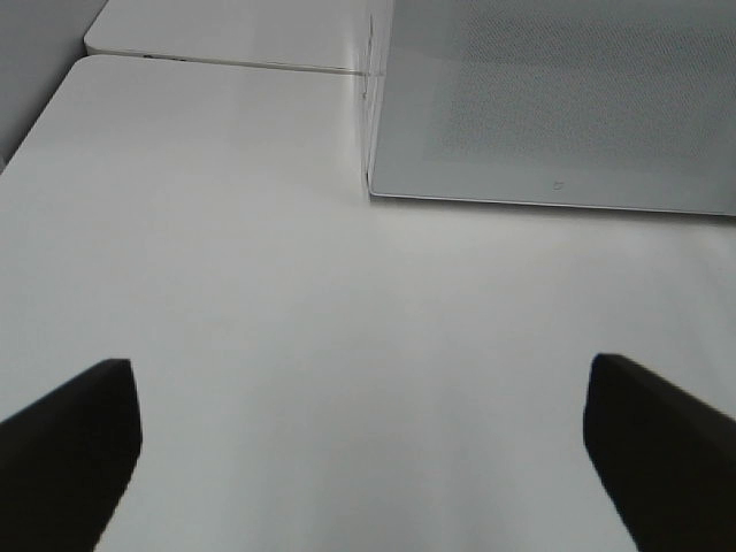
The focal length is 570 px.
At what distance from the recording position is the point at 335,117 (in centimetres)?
61.7

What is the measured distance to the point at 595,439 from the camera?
0.118m

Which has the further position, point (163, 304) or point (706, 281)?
point (706, 281)

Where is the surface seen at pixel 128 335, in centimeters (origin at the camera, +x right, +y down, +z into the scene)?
(-17.2, 6.1, 41.5)

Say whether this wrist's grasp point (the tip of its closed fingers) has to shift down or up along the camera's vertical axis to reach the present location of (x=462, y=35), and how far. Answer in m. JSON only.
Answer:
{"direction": "up", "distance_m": 0.186}

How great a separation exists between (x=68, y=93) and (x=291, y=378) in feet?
1.405

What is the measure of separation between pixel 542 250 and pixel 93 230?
386 millimetres

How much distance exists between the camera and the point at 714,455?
82 millimetres

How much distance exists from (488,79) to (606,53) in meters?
0.086

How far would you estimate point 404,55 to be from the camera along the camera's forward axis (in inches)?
16.35

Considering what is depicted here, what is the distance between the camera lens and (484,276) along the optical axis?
1.561ft

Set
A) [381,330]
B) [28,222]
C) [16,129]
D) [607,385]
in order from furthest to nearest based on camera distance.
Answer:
[16,129] → [28,222] → [381,330] → [607,385]

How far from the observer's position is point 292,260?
0.475m

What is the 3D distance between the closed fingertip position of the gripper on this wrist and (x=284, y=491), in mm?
259

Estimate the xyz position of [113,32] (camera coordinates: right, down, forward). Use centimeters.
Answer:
(-30.9, -26.7, 70.2)

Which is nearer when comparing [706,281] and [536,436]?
[536,436]

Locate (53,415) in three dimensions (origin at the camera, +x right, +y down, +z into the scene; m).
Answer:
(-0.050, 0.027, 0.092)

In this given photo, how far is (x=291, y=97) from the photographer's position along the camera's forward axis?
0.638m

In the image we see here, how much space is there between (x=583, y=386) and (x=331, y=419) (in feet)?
0.598

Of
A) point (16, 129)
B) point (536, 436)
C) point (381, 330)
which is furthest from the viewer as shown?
point (16, 129)

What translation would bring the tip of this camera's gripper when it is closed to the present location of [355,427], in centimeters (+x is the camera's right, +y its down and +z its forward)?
(-0.6, 8.6, 25.8)

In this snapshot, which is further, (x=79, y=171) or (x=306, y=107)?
(x=306, y=107)

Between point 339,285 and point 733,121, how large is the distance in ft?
1.127

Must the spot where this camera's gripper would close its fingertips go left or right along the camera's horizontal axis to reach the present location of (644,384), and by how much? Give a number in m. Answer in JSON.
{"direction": "right", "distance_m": 0.050}

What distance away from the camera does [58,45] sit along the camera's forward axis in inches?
24.82

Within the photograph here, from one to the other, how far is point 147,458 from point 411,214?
0.291 metres

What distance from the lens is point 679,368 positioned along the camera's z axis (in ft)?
1.401
